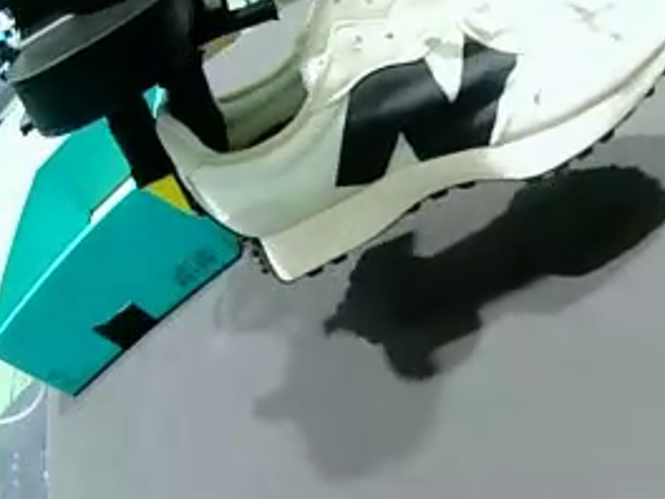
<question>Guess how far the surface at 122,233 is from the lens. Use inches. Roughly is fine. Return JSON.</question>
<answer>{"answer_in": 19}</answer>
<question>Find which of the surface at 479,64 and the surface at 109,233 lies farther from the camera. Return JSON.</question>
<answer>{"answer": "surface at 109,233"}</answer>
<question>quick q: the surface at 290,369 farther from cam than the surface at 502,386? Return JSON.</question>
<answer>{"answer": true}</answer>
